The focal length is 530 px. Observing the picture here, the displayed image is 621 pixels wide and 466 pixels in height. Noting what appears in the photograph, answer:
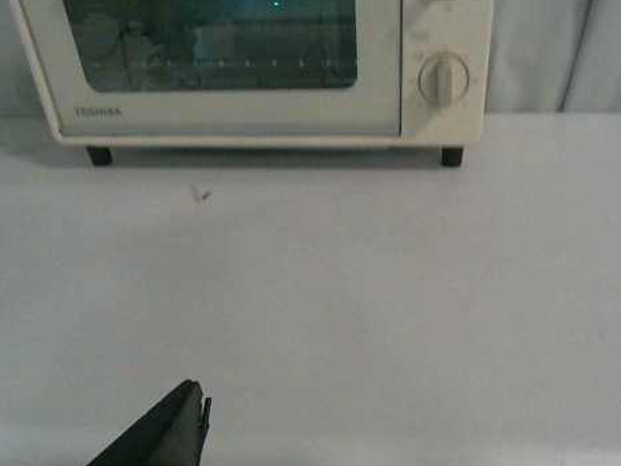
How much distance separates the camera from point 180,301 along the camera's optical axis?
1.162ft

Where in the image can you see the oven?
(244, 38)

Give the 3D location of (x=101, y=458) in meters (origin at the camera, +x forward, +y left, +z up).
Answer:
(0.078, 0.030, -0.033)

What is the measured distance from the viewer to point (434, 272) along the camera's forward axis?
36.7cm

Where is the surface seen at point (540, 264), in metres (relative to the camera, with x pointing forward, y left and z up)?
(0.366, -0.163, -0.022)

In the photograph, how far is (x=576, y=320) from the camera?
0.314 m

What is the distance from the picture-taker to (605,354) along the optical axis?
0.285 meters

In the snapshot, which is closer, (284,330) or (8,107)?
(284,330)

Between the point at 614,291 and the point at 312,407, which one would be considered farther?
the point at 614,291

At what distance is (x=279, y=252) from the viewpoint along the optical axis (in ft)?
1.326

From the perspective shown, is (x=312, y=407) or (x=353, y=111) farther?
(x=353, y=111)

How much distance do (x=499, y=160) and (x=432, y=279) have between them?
0.780 ft

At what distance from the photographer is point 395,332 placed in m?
0.316

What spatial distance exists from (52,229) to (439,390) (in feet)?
1.168

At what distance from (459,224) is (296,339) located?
187mm

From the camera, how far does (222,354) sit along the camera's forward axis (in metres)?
0.309

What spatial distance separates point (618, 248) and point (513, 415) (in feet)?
0.643

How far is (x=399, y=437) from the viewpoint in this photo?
0.820 feet
